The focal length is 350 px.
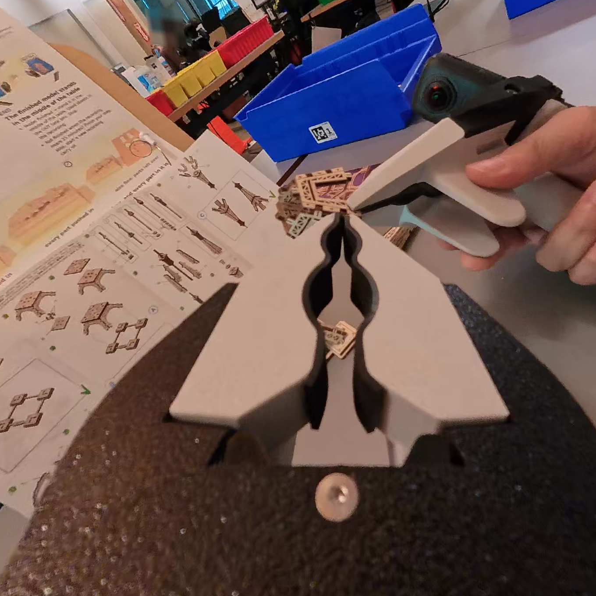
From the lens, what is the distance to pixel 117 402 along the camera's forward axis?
0.074 meters

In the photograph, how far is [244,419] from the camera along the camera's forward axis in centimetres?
6.9

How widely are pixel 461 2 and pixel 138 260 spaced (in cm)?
95.0

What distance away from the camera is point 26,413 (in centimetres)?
30.1

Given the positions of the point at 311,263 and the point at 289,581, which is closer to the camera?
the point at 289,581

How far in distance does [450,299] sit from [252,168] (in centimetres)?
34.9

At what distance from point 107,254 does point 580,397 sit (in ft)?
1.248

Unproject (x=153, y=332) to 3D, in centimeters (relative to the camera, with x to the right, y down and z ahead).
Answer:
(-13.1, 2.9, 35.2)

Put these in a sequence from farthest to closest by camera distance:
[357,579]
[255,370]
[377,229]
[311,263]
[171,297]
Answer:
[171,297] → [377,229] → [311,263] → [255,370] → [357,579]

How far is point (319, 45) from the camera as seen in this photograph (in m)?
2.857

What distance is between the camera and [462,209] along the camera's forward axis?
0.181m

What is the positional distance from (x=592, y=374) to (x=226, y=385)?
198mm

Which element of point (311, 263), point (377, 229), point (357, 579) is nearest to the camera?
point (357, 579)

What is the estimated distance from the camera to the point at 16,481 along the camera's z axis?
0.932 feet

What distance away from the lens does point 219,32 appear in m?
3.896

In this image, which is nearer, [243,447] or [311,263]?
[243,447]

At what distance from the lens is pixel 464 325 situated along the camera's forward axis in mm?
81

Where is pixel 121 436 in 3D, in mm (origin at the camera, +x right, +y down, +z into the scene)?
(-30, 23, 69)

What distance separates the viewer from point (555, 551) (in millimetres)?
46

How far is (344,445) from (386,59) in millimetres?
608

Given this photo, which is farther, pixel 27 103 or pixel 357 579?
pixel 27 103

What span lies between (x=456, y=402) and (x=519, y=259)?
22.1 cm

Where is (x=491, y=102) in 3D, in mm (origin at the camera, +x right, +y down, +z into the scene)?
(91, -92, 146)
